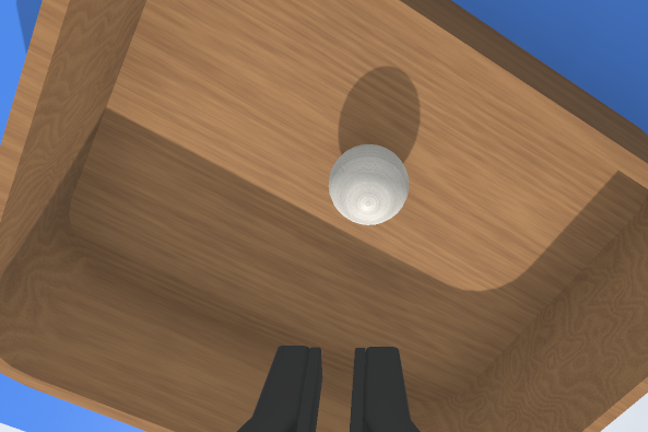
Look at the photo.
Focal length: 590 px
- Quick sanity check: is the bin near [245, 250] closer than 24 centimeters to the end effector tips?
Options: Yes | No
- Yes
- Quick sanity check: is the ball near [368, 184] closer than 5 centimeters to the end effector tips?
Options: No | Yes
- No
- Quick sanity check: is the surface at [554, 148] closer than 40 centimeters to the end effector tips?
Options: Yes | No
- Yes
